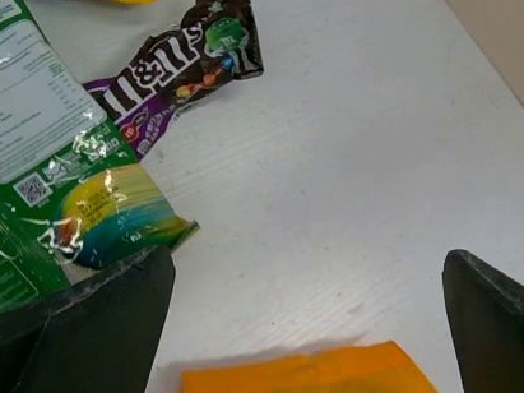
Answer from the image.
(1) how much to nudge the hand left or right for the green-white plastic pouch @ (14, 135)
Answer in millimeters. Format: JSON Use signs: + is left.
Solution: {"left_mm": 136}
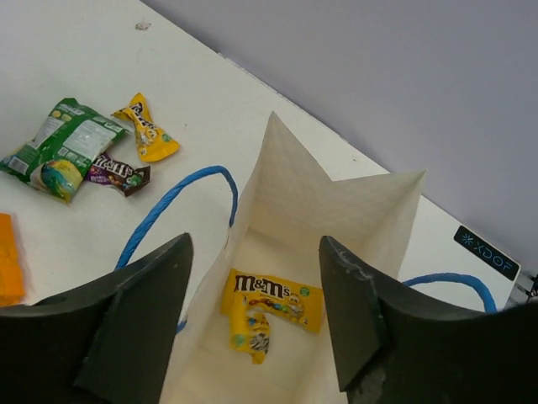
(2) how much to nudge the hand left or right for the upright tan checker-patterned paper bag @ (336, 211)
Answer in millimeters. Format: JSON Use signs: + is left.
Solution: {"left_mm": -73}
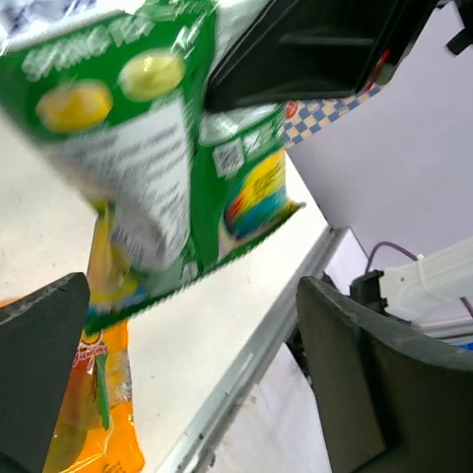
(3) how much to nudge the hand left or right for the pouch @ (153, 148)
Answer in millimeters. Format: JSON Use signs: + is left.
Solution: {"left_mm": 10}
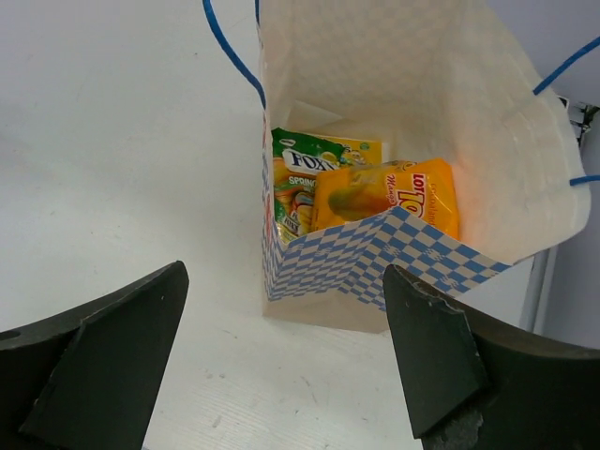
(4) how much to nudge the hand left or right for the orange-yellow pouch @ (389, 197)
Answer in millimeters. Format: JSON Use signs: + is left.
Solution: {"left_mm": -98}
